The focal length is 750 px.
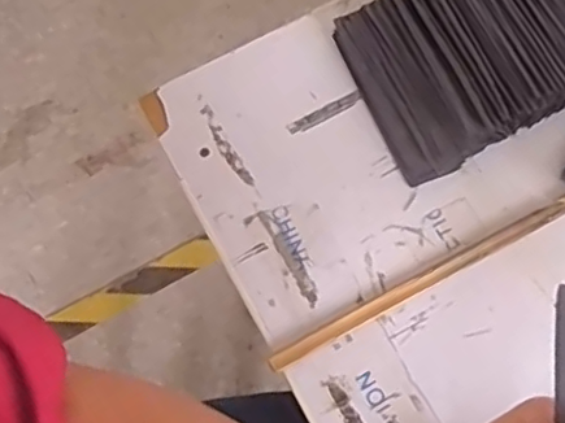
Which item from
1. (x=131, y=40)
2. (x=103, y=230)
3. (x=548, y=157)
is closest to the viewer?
(x=548, y=157)

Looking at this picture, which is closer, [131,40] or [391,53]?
[391,53]

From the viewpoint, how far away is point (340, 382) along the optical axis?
542 mm

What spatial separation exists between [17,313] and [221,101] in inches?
10.99

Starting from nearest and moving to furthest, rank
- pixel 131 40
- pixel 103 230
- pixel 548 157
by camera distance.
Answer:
pixel 548 157, pixel 103 230, pixel 131 40

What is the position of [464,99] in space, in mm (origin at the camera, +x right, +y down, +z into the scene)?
(140, -87, 575)

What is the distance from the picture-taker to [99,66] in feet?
5.17

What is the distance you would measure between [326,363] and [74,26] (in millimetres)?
1252

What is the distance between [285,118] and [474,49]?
15.9 cm

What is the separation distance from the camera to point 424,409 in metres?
0.53

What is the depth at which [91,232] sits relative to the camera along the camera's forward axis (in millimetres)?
1408

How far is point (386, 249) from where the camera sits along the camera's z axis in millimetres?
574

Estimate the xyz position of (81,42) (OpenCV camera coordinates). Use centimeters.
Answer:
(-42.2, -35.6, 157.8)

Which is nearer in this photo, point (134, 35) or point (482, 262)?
point (482, 262)

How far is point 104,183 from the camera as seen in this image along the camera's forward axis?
4.757ft

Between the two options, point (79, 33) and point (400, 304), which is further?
point (79, 33)

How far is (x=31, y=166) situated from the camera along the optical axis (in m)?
1.49

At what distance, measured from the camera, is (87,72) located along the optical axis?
5.165 feet

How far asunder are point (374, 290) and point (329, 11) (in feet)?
0.81

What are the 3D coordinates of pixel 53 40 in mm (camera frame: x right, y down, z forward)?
(-482, -360, 1586)

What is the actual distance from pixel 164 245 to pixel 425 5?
898 mm

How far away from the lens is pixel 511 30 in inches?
22.63

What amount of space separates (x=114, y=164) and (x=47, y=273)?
246mm
